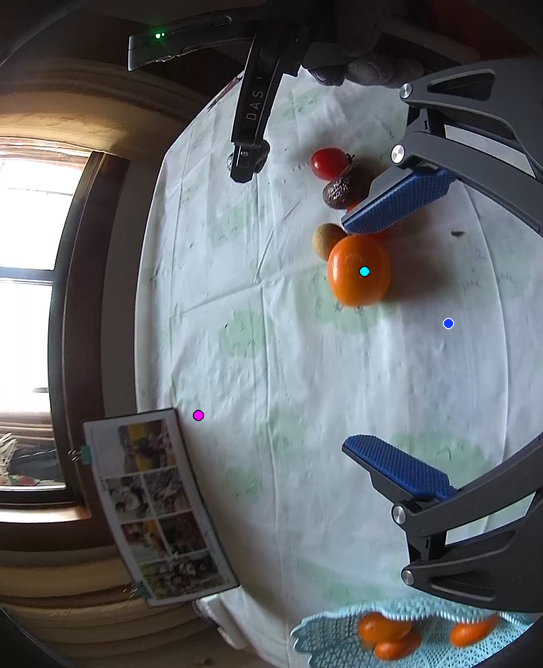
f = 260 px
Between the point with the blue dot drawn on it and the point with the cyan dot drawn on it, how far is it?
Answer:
0.056 metres
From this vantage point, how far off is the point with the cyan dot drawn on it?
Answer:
0.126 metres
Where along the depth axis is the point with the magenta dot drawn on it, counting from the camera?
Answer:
0.292 metres
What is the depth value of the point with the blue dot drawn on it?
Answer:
0.118 metres
